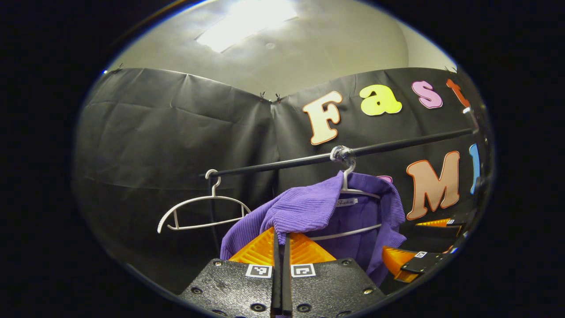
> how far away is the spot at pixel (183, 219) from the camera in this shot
395 millimeters
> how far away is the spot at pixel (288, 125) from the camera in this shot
833 millimeters
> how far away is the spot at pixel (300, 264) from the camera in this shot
64 millimeters
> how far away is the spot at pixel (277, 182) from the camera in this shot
795 millimeters
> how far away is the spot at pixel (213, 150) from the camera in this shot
561 millimeters
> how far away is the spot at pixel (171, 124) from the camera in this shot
430 millimeters
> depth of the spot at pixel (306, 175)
710 millimeters
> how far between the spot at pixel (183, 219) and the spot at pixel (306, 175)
610 millimeters
